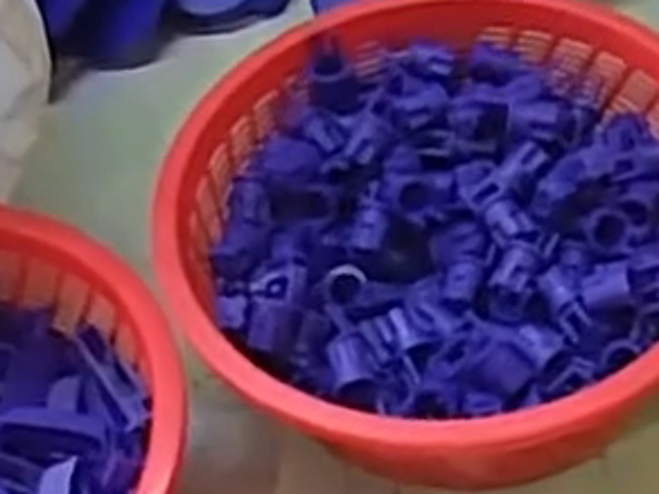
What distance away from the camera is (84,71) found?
58.4 cm

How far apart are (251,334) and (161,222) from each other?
0.048 m

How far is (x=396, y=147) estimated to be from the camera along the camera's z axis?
0.452 metres

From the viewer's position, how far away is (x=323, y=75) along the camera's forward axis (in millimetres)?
471

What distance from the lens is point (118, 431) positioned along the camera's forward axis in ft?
1.337

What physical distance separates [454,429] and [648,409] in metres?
0.097

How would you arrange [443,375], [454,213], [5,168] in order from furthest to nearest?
[5,168] > [454,213] > [443,375]

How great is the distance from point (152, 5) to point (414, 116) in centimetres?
17.4

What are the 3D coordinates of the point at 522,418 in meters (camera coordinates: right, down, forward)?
(0.055, 0.049, 0.379)

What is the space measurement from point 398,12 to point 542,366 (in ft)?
0.483

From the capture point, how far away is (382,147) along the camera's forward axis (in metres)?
0.452

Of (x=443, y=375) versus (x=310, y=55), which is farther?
(x=310, y=55)

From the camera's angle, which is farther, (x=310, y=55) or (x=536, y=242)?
(x=310, y=55)

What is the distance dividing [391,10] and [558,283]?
0.399ft

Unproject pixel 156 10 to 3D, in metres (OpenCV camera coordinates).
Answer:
(-0.071, -0.099, 0.584)

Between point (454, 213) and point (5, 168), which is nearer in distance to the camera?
point (454, 213)

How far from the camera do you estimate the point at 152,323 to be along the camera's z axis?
399 millimetres

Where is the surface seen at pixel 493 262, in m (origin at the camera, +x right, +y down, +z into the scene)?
(0.051, 0.005, 0.424)

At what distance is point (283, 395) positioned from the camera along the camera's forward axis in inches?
14.96

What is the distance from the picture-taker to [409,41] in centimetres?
47.3

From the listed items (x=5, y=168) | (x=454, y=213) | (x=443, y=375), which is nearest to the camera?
(x=443, y=375)

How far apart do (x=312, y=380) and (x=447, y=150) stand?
4.11 inches

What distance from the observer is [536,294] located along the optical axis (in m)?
0.410
